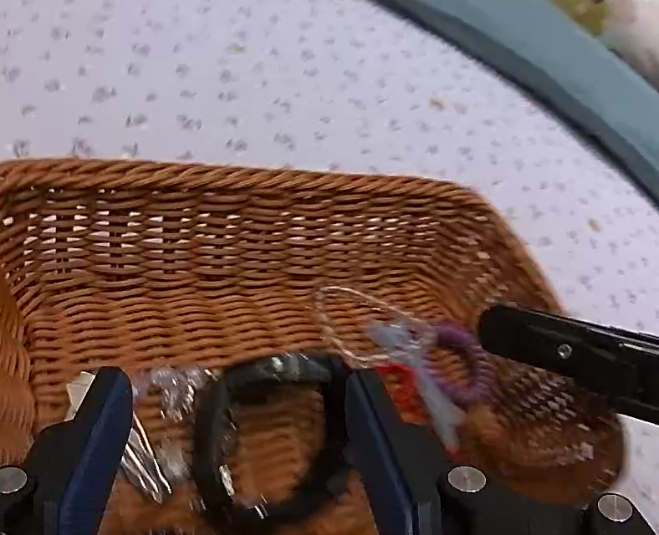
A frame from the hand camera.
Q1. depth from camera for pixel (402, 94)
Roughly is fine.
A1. 0.53 m

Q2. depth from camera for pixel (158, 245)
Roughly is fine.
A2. 0.22 m

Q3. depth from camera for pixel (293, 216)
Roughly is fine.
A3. 0.25 m

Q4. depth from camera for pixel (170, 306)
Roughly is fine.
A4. 0.23 m

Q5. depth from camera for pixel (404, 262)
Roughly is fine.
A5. 0.31 m

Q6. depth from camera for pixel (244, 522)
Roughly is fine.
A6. 0.16 m

